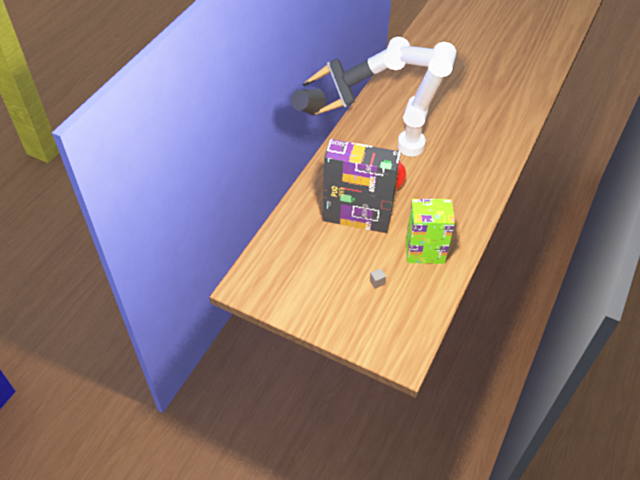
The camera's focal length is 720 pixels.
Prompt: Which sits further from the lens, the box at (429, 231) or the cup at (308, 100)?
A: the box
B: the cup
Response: B: the cup

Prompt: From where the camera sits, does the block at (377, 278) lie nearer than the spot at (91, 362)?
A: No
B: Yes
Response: B: Yes

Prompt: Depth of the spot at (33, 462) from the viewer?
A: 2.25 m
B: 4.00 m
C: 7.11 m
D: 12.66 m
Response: A: 2.25 m

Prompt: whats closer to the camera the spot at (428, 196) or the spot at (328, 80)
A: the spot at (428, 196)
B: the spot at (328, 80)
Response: A: the spot at (428, 196)

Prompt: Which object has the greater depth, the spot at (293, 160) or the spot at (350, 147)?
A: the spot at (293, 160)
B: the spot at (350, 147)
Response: A: the spot at (293, 160)

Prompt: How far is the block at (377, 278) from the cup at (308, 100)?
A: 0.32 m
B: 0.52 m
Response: B: 0.52 m

